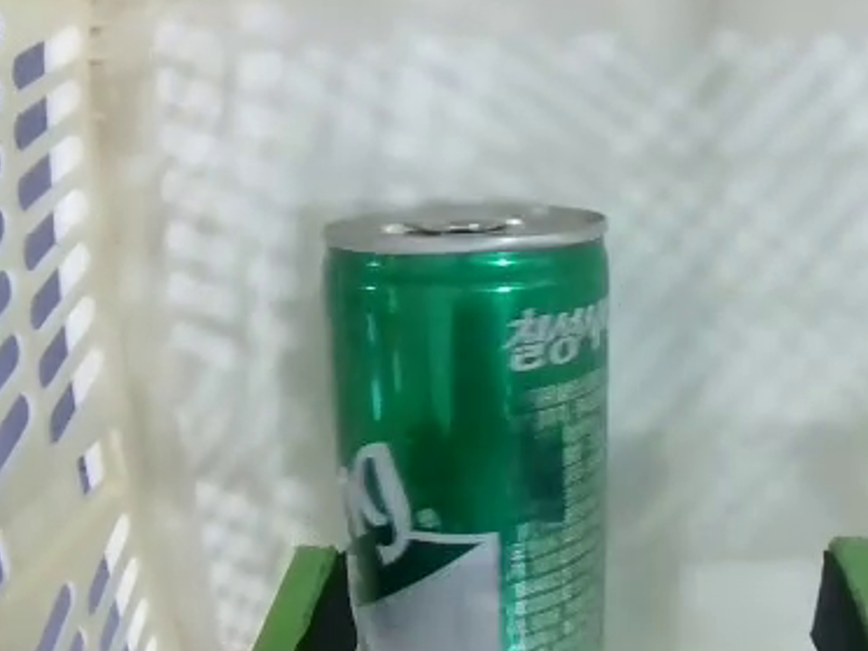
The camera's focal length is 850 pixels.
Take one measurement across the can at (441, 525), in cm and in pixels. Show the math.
Real span ≈ 4.6 cm
Opposite edges: (348, 525), (605, 525)
Apparent span = 605 − 348 = 257 px
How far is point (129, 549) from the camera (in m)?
0.17
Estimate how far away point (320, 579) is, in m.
0.13
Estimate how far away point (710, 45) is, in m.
0.17
